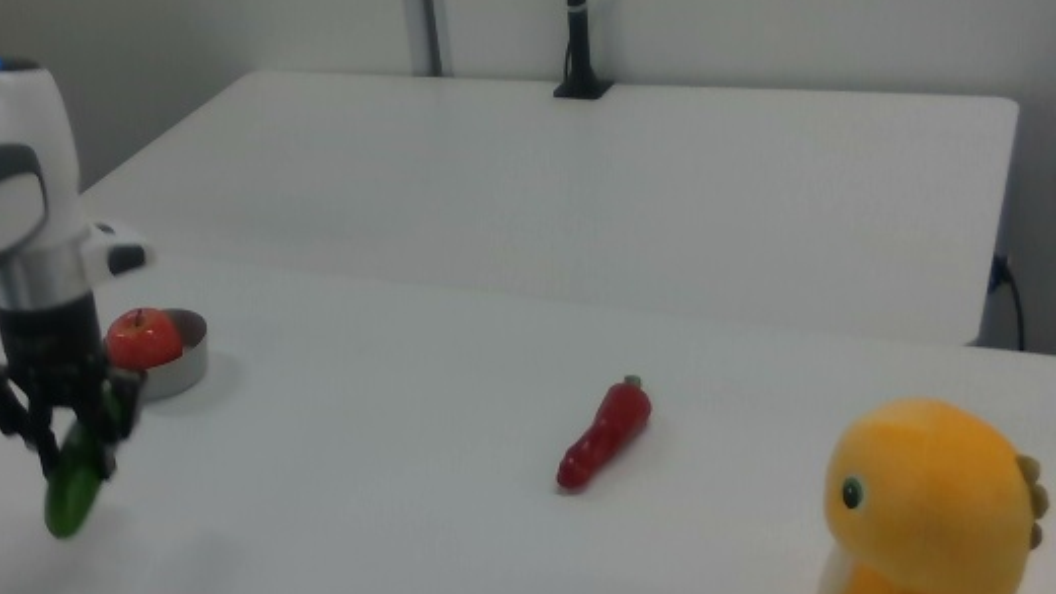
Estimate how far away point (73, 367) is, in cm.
97.6
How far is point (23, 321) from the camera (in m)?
0.93
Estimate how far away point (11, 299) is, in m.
0.91
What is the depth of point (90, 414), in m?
0.99
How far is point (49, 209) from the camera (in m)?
0.89
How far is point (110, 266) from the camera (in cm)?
94.9
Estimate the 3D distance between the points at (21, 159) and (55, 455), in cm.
30.4
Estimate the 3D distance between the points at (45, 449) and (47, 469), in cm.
2.0
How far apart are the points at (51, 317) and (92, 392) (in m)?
0.08
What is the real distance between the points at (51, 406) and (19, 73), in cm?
28.2
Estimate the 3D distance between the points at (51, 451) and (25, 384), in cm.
7.4
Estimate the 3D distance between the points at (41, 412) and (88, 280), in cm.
13.0
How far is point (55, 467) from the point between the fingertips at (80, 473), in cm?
2.1
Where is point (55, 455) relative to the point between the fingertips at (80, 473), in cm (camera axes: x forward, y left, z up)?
0.0, 2.1, 1.6
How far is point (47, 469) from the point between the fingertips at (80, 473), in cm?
2.7
